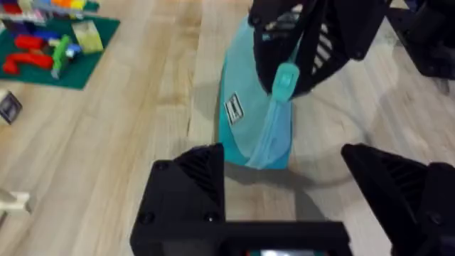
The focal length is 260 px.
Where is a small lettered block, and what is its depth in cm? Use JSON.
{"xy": [10, 104], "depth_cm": 30.5}
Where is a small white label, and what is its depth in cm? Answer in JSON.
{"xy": [236, 109], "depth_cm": 26.3}
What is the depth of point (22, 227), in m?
0.247
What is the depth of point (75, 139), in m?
0.306
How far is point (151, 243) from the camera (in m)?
0.096
